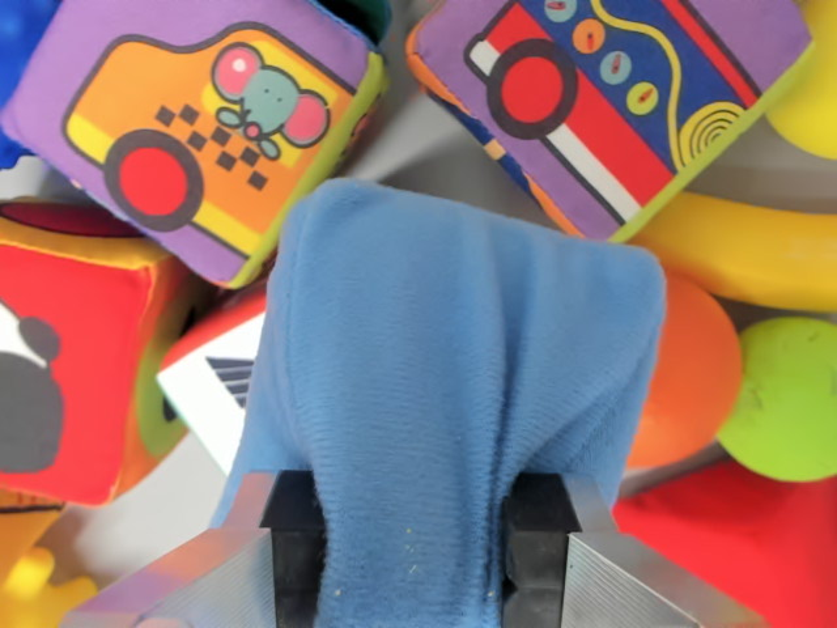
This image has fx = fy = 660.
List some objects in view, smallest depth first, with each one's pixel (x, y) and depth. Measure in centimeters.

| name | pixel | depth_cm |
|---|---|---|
| soft fabric toy cube | [199, 123] | 17.1 |
| soft fabric toy cube | [602, 110] | 17.4 |
| soft fabric toy cube | [90, 308] | 18.9 |
| blue plastic toy | [22, 22] | 19.1 |
| soft fabric toy cube | [205, 376] | 19.7 |
| orange plastic ball | [697, 378] | 21.2 |
| yellow plastic banana | [755, 255] | 22.5 |
| yellow plastic toy | [24, 518] | 25.8 |
| yellow plastic toy | [28, 599] | 28.1 |

